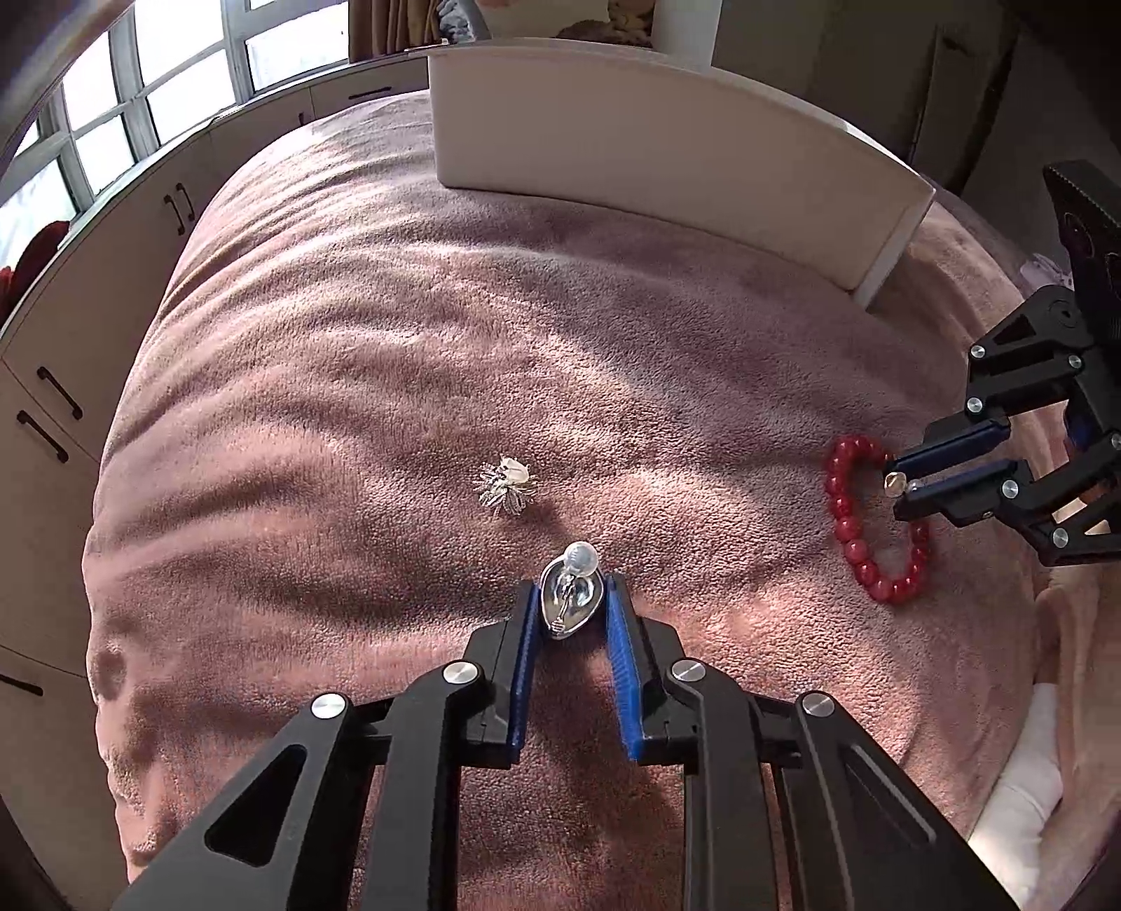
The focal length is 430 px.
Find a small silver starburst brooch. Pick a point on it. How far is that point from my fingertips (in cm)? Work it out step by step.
Where the fingertips would meet: pixel (564, 596), depth ≈ 13.1 cm
Small silver starburst brooch: pixel (505, 484), depth ≈ 13.8 cm
Ahead = object depth - fingertip depth = 13.8 - 13.1 = 0.7 cm
Right of the fingertips ≈ -1.9 cm
Down from the fingertips ≈ -3.5 cm
Total distance = √(ahead² + right² + down²) = √(0.7² + (-1.9)² + (-3.5)²) = 4.0 cm
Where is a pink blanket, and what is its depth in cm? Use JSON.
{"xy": [349, 420], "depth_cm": 14.6}
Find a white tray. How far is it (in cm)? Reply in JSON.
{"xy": [672, 175], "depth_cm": 18.8}
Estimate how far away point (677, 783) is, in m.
0.101
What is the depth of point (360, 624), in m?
0.115
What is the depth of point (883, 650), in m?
0.121
